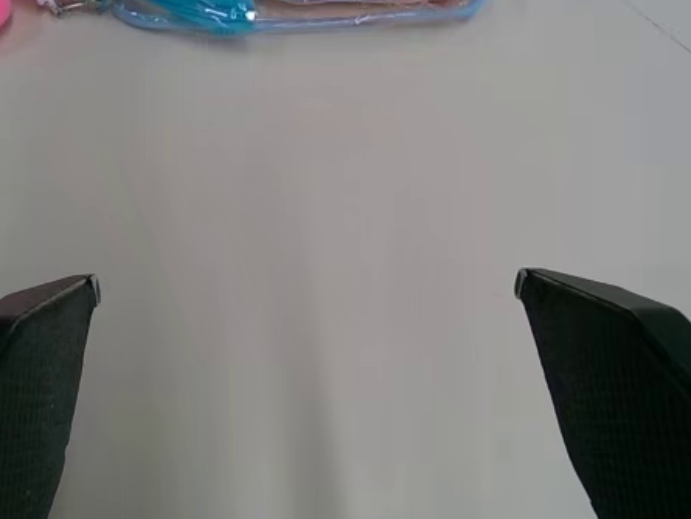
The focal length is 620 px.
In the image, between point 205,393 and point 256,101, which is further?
point 256,101

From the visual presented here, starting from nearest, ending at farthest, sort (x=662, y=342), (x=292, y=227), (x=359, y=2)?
(x=662, y=342) < (x=292, y=227) < (x=359, y=2)

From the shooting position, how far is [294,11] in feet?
0.88

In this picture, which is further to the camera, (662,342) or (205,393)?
(205,393)

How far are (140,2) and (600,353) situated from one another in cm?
24.4

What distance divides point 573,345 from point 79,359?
0.238 feet

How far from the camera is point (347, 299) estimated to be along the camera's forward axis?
8.32 inches

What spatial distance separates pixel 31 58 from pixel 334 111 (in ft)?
0.42

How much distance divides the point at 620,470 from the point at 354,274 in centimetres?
14.3

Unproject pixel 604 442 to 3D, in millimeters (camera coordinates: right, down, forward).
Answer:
(33, 23, 81)

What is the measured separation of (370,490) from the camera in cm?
18.3

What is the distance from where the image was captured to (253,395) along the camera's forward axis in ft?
0.63

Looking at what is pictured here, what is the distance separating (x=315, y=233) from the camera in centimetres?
22.2

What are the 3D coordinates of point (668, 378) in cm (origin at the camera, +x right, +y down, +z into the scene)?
(3.5, 1.3, 7.0)

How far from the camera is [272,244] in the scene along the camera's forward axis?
8.54 inches

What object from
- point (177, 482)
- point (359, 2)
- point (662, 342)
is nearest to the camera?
point (662, 342)

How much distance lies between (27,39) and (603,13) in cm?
26.9

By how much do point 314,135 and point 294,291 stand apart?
69 millimetres

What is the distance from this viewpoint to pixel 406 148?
24.8cm

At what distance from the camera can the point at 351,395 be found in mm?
196

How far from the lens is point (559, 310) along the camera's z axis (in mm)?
93

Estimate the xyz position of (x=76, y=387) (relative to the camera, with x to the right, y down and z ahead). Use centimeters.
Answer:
(-4.1, 2.0, 9.0)

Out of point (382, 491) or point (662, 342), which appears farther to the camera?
point (382, 491)
